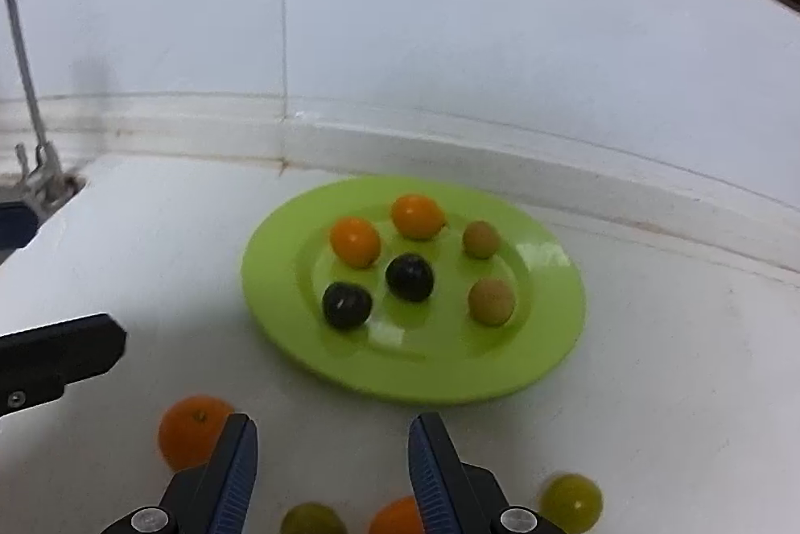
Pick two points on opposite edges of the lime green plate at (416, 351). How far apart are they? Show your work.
Real span: about 21.5 cm
Opposite edges: (242, 264), (584, 316)
Span in the image = sqrt((584 - 242)^2 + (316 - 264)^2) = 346 px
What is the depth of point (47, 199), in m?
0.426
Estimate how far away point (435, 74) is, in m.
0.378
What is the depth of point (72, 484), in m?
0.209
